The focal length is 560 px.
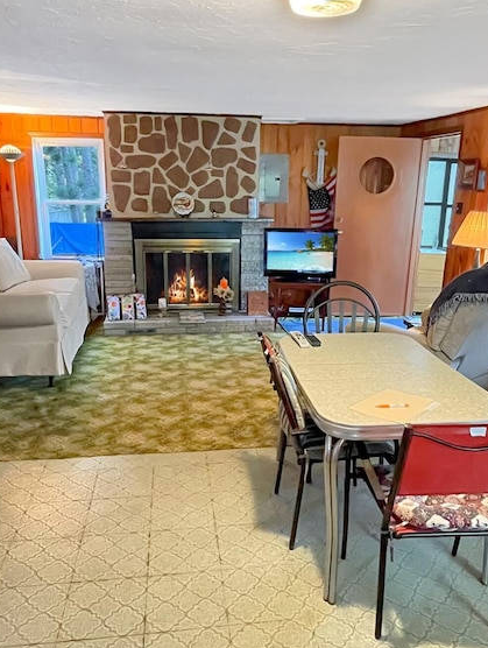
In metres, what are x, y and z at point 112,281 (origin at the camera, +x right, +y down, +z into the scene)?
(-1.40, -0.45, 6.04)

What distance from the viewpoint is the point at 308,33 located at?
8.04 ft

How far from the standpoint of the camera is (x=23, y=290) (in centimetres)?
489

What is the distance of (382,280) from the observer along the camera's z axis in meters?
6.40

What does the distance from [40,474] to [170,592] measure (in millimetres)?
1205

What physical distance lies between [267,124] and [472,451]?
5.46m

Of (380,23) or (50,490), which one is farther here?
(50,490)

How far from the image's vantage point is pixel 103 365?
15.7 feet

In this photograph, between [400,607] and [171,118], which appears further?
[171,118]

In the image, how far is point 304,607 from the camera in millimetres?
2063

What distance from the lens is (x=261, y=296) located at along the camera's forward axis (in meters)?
6.14

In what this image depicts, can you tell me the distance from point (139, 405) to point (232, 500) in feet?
4.51

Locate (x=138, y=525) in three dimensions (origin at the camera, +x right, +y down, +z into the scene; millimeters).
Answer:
(-489, 930, 2575)

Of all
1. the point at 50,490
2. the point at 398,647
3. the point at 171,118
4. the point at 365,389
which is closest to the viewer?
the point at 398,647

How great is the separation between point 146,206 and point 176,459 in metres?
3.59

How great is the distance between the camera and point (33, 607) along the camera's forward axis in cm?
207

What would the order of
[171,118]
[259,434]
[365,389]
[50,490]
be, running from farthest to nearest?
1. [171,118]
2. [259,434]
3. [50,490]
4. [365,389]

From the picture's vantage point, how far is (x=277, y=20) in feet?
7.43

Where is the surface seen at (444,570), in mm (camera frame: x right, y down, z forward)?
(836, 1028, 2296)

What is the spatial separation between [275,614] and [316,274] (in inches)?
179

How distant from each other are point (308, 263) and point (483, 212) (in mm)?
2217

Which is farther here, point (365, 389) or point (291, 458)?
point (291, 458)

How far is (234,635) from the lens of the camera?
76.3 inches
